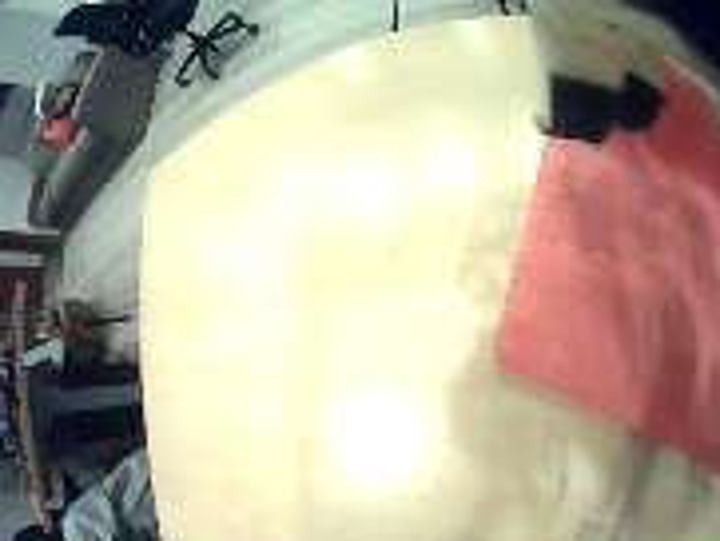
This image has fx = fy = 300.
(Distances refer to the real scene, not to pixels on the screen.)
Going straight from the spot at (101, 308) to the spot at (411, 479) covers 2660 mm.
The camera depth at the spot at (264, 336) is 178 mm.
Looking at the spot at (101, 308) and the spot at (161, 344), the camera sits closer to the spot at (161, 344).
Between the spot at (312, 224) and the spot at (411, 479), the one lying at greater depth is the spot at (312, 224).
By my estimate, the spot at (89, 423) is 1127 mm from the camera.
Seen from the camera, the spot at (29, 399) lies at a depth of 466 mm.
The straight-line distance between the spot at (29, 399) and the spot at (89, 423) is 1056 mm.
